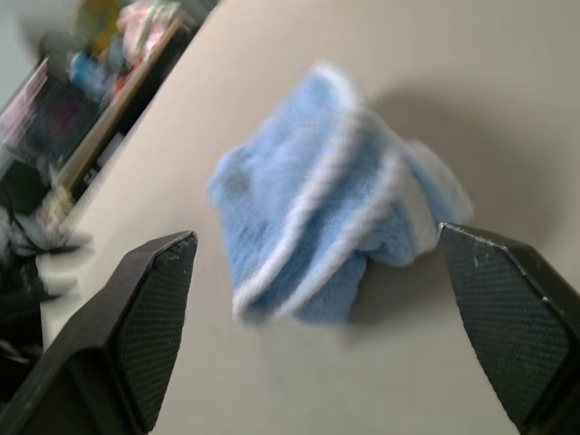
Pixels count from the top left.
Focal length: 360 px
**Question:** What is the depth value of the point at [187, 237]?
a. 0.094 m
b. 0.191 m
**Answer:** a

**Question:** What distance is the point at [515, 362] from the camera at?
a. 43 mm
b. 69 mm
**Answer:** b

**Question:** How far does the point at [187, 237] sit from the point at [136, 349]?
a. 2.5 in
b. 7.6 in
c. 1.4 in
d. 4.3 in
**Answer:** c

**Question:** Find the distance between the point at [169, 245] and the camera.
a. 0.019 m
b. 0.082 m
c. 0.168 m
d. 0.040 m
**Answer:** b

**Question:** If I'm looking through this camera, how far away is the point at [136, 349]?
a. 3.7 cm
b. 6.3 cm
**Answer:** b

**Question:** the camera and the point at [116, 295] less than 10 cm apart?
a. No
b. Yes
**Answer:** b

